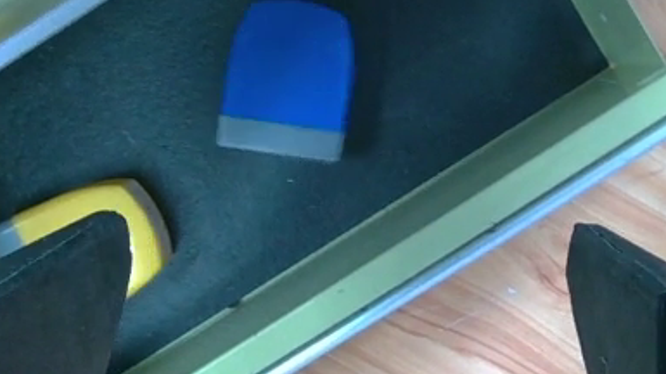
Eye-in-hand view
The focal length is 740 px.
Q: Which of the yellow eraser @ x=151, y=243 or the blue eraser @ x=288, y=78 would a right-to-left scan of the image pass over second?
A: the yellow eraser
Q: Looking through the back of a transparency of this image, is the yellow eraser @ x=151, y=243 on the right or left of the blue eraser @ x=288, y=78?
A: right
